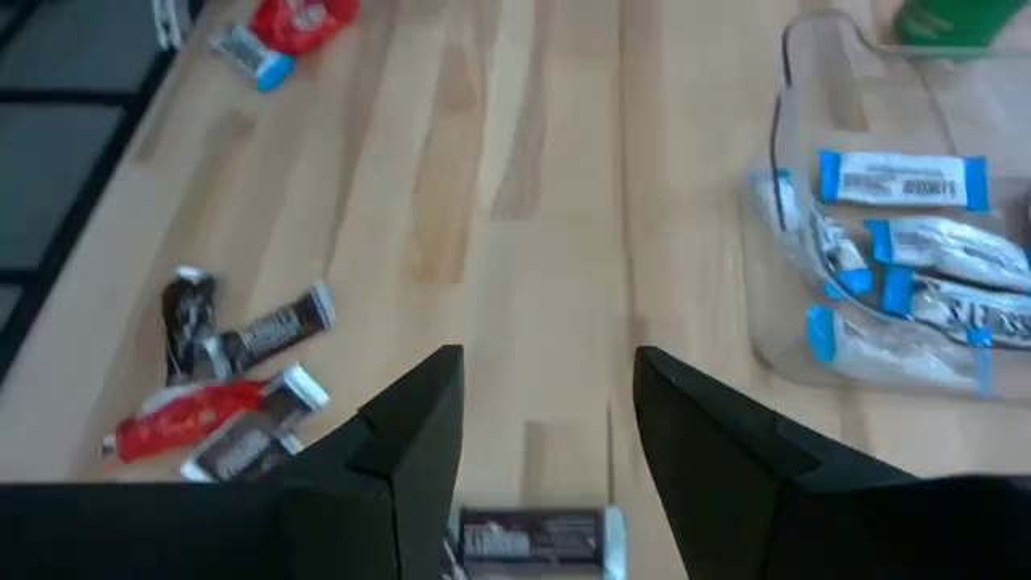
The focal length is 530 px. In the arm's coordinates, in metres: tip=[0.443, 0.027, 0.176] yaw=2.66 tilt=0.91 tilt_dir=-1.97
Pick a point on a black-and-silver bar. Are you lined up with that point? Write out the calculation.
Black-and-silver bar: pixel (532, 537)
Going straight down, the gripper lands at: (571, 505)
Offset right in the picture ≈ -0.019 m
Offset up in the picture ≈ -0.013 m
Picture right, in the arm's axes = (cos(yaw), sin(yaw)) = (cos(2.66), sin(2.66)) = (-0.886, 0.463)
Picture up, in the arm's axes = (-sin(yaw), cos(yaw)) = (-0.463, -0.886)
Move = offset right × picture right + offset up × picture up = -0.019 × (-0.886, 0.463) + (-0.013) × (-0.463, -0.886) = (0.023, 0.003) m
Goal = tip + move = (0.443, 0.027) + (0.023, 0.003) = (0.466, 0.030) m
Distance to move = √(0.023² + 0.003²) = 0.023 m
Lined up (within 0.02 m)? 0.023 ≥ 0.02, so no
